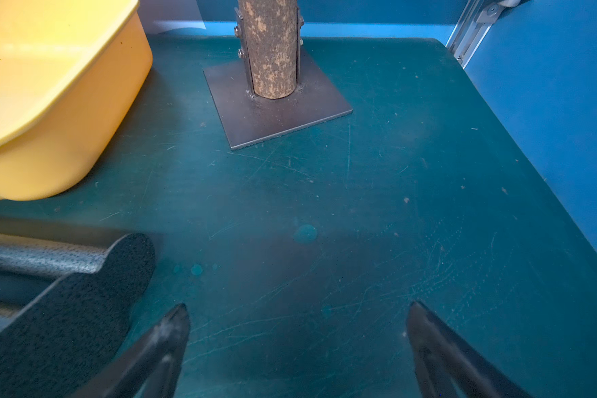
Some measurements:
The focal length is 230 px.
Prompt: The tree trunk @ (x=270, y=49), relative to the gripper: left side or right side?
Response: left

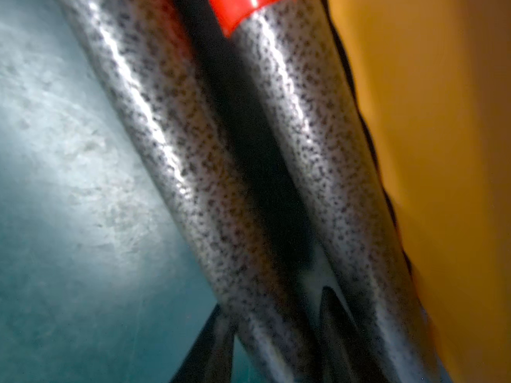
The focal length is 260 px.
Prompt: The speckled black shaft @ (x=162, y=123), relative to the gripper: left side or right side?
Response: left

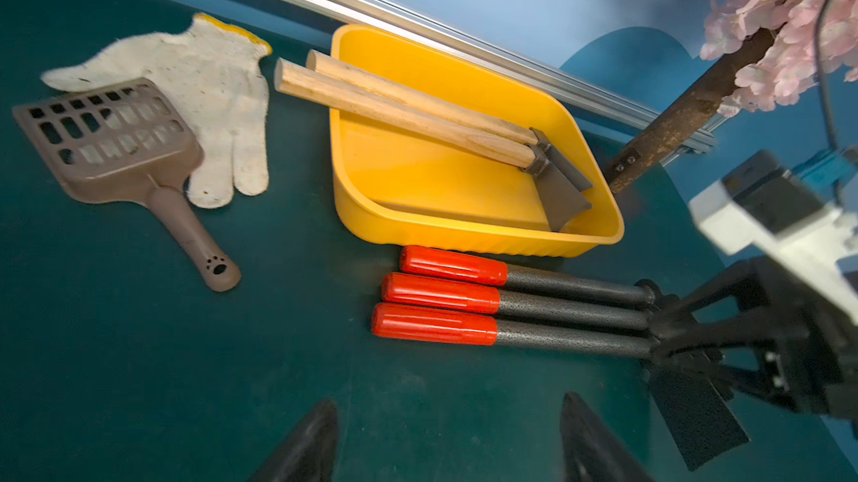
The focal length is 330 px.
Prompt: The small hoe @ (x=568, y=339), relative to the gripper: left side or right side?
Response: right

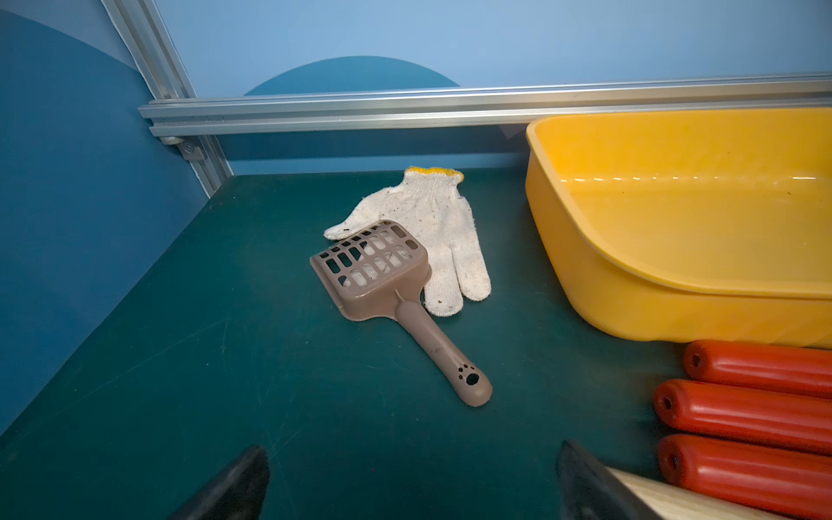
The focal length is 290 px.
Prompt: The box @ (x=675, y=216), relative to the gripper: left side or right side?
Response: right

